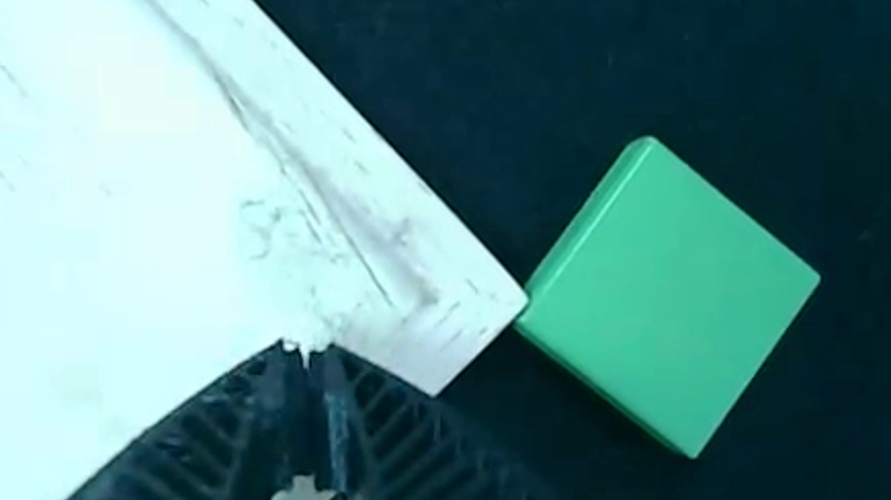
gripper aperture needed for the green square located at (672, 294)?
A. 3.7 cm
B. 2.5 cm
A
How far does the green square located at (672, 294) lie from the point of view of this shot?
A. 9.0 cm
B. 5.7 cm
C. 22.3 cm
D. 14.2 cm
D
